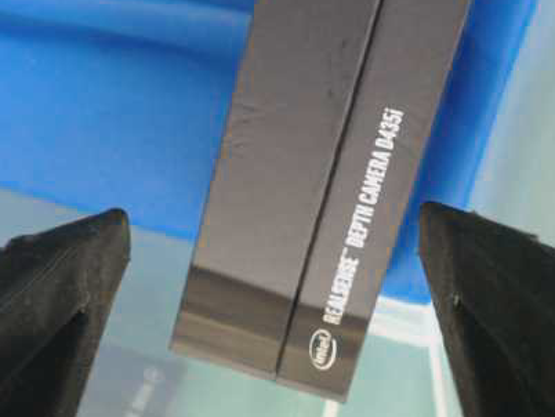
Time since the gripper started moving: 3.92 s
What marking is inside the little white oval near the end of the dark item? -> The oval has the word "intel" written in it.
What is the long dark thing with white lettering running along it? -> a RealSense camera box
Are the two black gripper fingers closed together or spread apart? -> They are spread apart, with a wide gap between them.
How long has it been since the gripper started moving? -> 3.92 s
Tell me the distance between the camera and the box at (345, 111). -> approx. 23.1 cm
